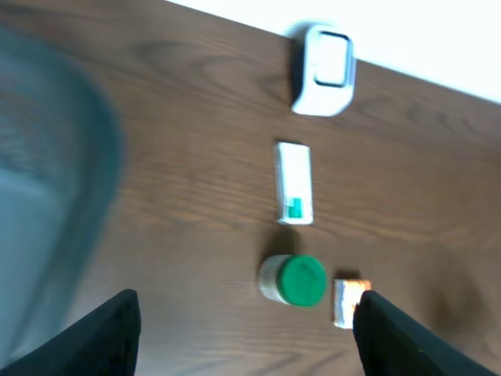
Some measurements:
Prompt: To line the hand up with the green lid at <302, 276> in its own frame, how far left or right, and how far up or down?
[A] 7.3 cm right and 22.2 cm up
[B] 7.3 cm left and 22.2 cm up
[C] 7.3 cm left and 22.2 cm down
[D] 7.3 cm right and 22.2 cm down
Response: [D]

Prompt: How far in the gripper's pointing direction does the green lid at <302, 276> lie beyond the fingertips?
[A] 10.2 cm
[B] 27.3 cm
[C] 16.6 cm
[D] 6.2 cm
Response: [B]

